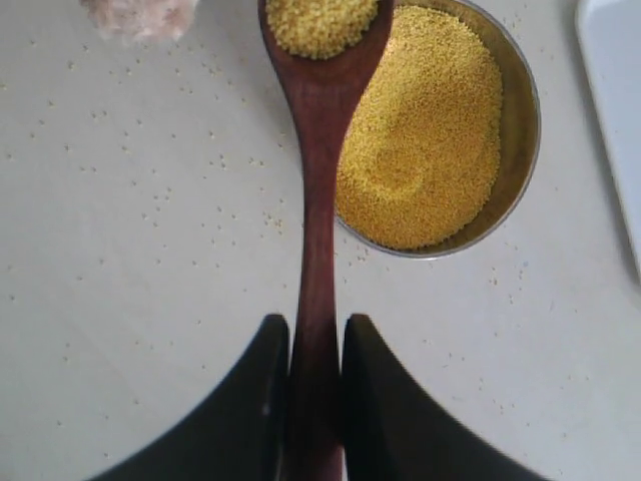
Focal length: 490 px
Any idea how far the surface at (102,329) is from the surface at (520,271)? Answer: 28.0 cm
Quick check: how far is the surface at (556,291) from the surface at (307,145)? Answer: 31.2 cm
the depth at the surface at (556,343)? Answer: 37.1 cm
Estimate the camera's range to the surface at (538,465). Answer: 37.3 cm
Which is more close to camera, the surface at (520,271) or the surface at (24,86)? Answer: The surface at (24,86)
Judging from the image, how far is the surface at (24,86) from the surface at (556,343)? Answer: 38.6 cm
